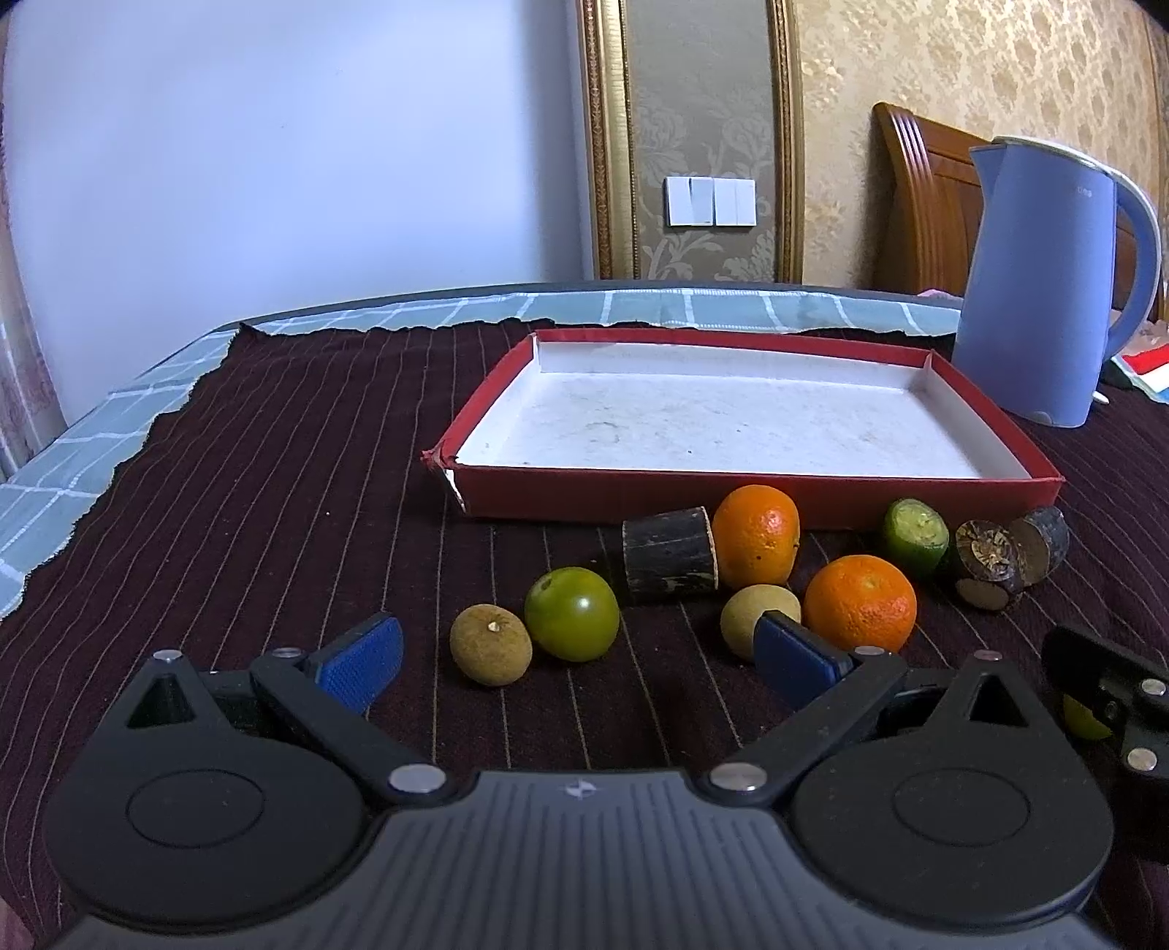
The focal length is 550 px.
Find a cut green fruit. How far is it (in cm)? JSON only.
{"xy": [915, 536], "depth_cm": 19.8}
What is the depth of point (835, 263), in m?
1.001
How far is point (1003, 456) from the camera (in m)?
0.257
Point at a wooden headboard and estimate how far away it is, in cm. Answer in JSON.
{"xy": [927, 248], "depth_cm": 87.4}
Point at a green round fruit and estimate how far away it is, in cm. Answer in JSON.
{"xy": [570, 608], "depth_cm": 17.9}
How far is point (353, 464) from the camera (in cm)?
32.0
